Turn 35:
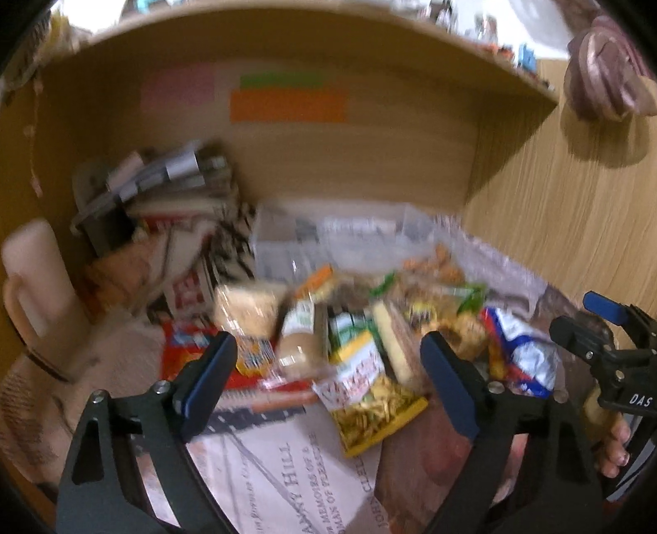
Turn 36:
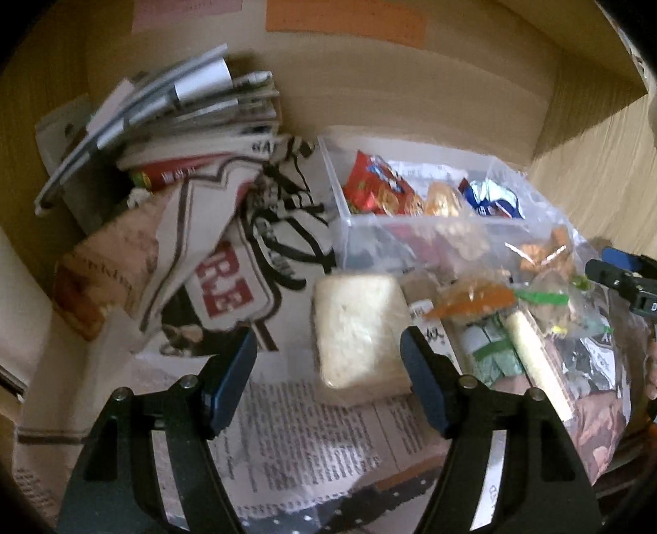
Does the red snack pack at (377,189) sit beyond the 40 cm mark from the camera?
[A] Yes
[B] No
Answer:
B
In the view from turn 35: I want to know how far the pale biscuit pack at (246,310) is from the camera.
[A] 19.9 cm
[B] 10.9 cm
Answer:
A
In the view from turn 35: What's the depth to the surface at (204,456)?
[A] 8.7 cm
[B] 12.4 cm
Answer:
B
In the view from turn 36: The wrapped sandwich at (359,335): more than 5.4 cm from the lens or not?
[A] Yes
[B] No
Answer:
A
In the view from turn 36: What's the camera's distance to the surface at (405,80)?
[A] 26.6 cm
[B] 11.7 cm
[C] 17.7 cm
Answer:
A
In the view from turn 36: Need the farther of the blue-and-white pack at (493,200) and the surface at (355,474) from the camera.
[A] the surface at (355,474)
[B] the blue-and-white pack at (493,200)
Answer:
B
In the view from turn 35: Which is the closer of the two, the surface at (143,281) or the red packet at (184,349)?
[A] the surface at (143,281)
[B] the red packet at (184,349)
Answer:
B
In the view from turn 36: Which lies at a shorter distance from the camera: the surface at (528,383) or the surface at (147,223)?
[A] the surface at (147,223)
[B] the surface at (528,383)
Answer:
B
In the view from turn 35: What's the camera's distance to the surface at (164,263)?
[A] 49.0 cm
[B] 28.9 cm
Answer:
B
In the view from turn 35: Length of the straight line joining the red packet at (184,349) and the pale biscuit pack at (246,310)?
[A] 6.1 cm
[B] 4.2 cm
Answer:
A
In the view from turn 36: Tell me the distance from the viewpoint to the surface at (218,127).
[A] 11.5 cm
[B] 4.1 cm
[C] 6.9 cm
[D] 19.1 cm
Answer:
D
